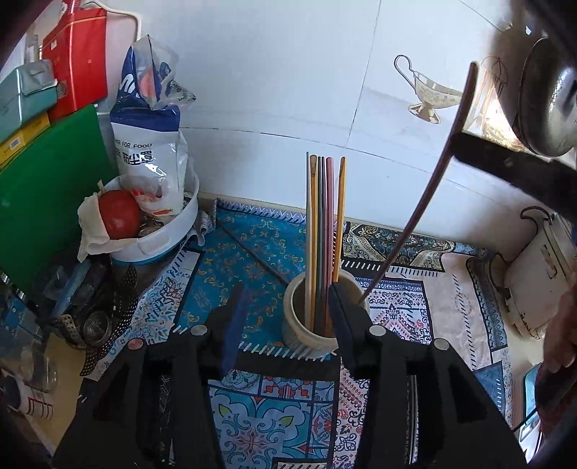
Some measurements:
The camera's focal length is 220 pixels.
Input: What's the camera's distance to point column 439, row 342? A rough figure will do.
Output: about 0.06m
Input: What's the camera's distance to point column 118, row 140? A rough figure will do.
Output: about 0.18m
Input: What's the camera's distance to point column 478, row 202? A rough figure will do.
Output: about 0.31m
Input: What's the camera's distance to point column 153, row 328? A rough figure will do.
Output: about 0.25m
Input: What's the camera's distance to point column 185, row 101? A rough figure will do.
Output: about 0.20m
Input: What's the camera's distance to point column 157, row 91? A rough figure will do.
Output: about 0.15m
